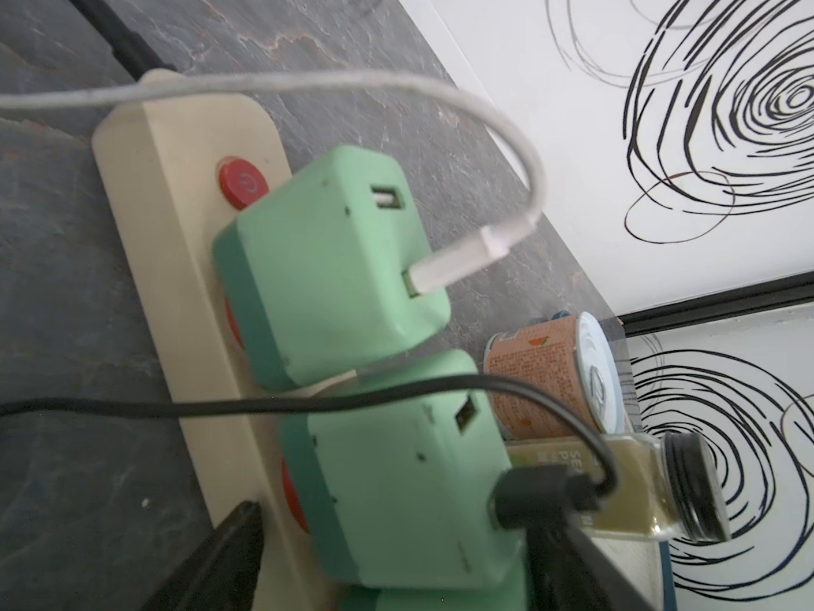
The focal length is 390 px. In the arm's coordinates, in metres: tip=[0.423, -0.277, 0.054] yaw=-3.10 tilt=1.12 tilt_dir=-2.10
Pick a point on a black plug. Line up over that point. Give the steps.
Black plug: at (541, 495)
Where the gripper would land: (396, 512)
Offset right in the image ≈ -0.002 m
Offset up in the image ≈ 0.005 m
Image right, in the arm's axes = (cos(yaw), sin(yaw)) = (cos(-3.10), sin(-3.10)) = (-0.999, -0.042)
Image up, in the arm's axes = (-sin(yaw), cos(yaw)) = (0.042, -0.999)
Move = offset right × image right + offset up × image up = -0.002 × (-0.999, -0.042) + 0.005 × (0.042, -0.999) = (0.002, -0.005) m
New position = tip + move = (0.423, -0.277) + (0.002, -0.005) = (0.425, -0.282) m
Length of the move = √(0.002² + (-0.005)²) = 0.005 m
Lined up already (within 0.02 m)? 0.005 < 0.02, so yes
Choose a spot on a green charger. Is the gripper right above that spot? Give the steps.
Green charger: at (385, 483)
Where the gripper would land: (396, 512)
Offset right in the image ≈ -0.019 m
Offset up in the image ≈ 0.007 m
Image right, in the arm's axes = (cos(yaw), sin(yaw)) = (cos(-3.10), sin(-3.10)) = (-0.999, -0.042)
Image up, in the arm's axes = (-sin(yaw), cos(yaw)) = (0.042, -0.999)
Move = offset right × image right + offset up × image up = -0.019 × (-0.999, -0.042) + 0.007 × (0.042, -0.999) = (0.019, -0.006) m
New position = tip + move = (0.423, -0.277) + (0.019, -0.006) = (0.442, -0.283) m
Length of the move = √(0.019² + (-0.006)²) = 0.01992 m
Lined up (within 0.02 m)? 0.01992 < 0.02, so yes
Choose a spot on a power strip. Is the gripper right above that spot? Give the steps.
Power strip: at (169, 182)
Where the gripper would land: (396, 512)
Offset right in the image ≈ -0.058 m
Offset up in the image ≈ 0.069 m
Image right, in the arm's axes = (cos(yaw), sin(yaw)) = (cos(-3.10), sin(-3.10)) = (-0.999, -0.042)
Image up, in the arm's axes = (-sin(yaw), cos(yaw)) = (0.042, -0.999)
Move = offset right × image right + offset up × image up = -0.058 × (-0.999, -0.042) + 0.069 × (0.042, -0.999) = (0.061, -0.066) m
New position = tip + move = (0.423, -0.277) + (0.061, -0.066) = (0.484, -0.343) m
Length of the move = √(0.061² + (-0.066)²) = 0.090 m
Lined up (within 0.02 m)? 0.090 ≥ 0.02, so no
